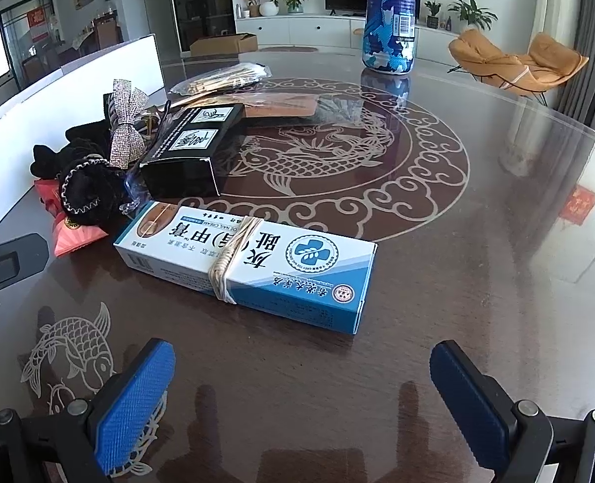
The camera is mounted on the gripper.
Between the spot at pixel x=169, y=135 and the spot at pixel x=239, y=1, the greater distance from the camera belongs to the spot at pixel x=239, y=1.
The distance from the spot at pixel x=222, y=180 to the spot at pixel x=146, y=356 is 0.15 metres.
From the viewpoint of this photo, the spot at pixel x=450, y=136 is 0.28 metres away.
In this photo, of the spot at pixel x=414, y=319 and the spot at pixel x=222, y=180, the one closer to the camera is the spot at pixel x=414, y=319.
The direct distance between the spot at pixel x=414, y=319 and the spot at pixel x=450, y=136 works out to 0.22 metres.
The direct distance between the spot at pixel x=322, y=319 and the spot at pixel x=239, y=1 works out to 3.50 metres.
